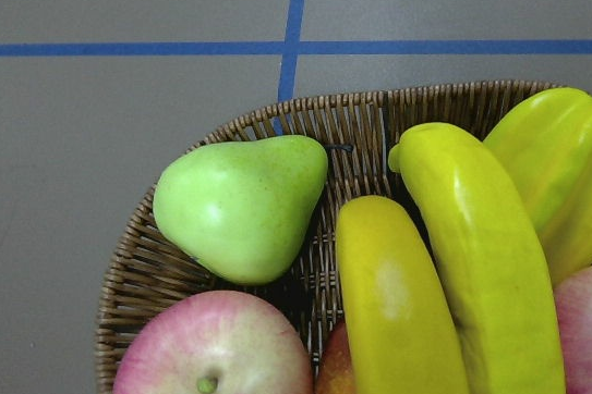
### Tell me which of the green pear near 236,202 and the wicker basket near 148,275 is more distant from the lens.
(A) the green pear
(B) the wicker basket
B

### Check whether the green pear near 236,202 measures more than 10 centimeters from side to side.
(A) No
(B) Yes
A

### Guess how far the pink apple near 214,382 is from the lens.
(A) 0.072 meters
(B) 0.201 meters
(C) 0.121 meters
B

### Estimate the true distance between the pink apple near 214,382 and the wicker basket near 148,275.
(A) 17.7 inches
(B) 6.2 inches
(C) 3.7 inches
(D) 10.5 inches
C

